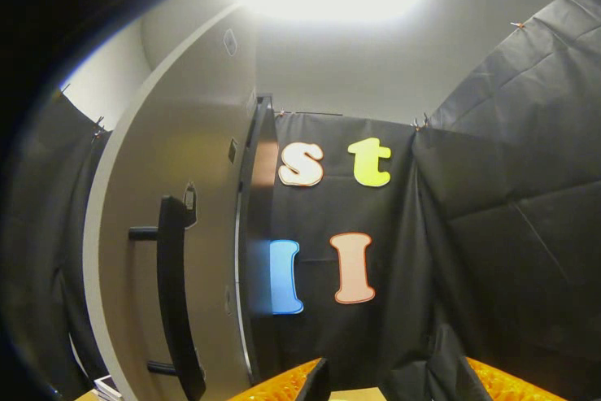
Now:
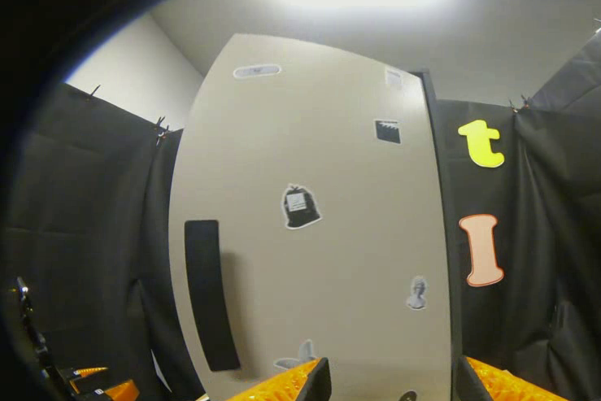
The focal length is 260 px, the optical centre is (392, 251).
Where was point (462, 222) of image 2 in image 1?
[333, 240]
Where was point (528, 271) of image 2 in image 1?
[405, 291]
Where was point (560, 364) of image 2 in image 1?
[439, 386]
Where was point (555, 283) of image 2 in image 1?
[432, 304]
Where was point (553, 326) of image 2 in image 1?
[431, 347]
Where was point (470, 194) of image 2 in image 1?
[344, 212]
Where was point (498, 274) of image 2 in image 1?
[368, 293]
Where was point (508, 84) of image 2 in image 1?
[415, 103]
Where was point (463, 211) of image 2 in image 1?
[335, 228]
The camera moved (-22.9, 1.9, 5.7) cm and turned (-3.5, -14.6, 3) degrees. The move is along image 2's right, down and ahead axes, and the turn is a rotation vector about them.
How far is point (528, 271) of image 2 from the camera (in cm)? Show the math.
Match in image 1: (405, 291)
Lens distortion: too large to triangulate
Depth ≈ 92.5 cm
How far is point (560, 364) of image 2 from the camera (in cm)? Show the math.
Match in image 1: (439, 386)
Lens distortion: too large to triangulate
Depth ≈ 77.9 cm
